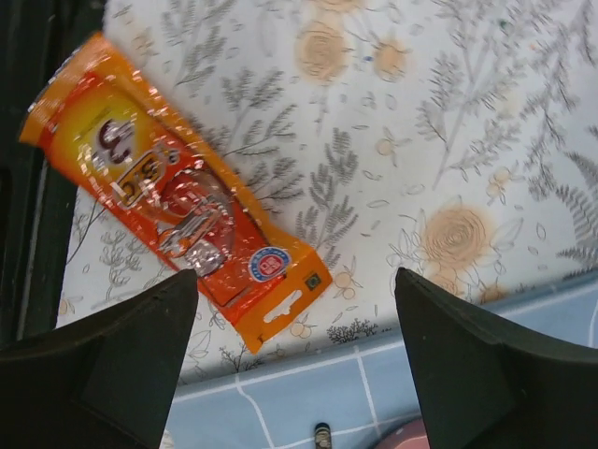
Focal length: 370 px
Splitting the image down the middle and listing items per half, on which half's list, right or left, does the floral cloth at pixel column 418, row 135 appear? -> right
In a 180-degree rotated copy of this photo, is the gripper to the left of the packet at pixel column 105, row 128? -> yes
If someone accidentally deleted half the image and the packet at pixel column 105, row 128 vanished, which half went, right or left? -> left
